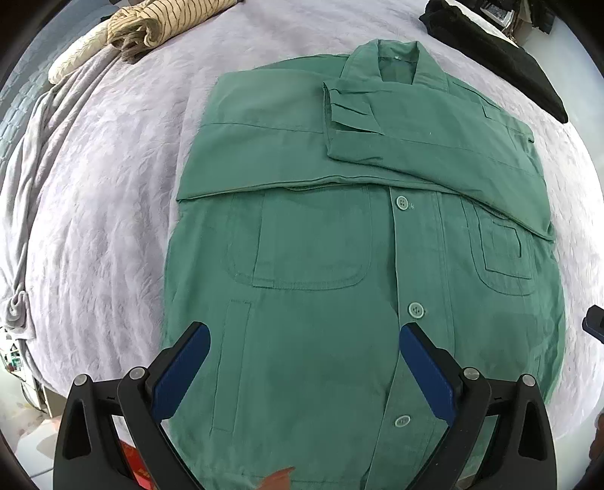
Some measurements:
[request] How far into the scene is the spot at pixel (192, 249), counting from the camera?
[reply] Looks like 22.2 cm.
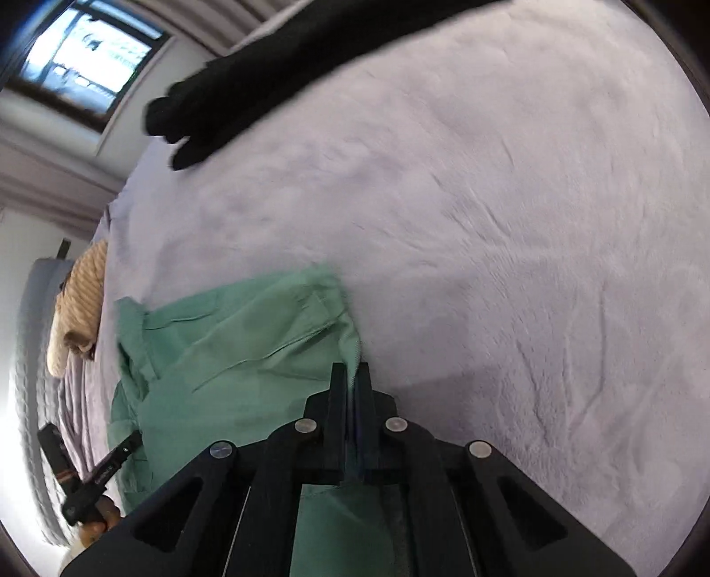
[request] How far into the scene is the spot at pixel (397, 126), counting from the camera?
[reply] Looks like 12.2 cm.
